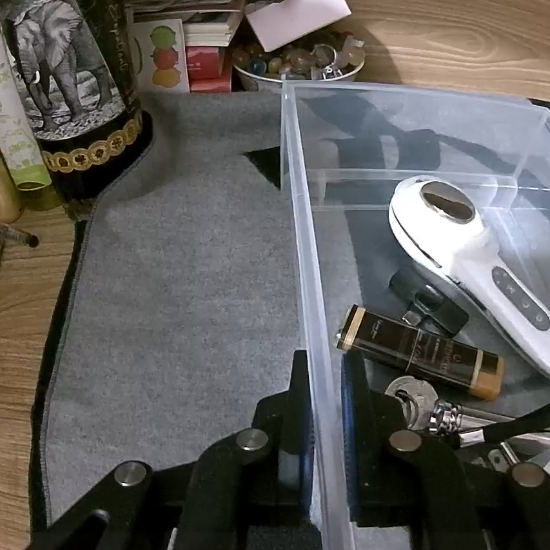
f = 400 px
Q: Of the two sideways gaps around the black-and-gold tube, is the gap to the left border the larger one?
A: yes
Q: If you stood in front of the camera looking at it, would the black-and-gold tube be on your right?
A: no
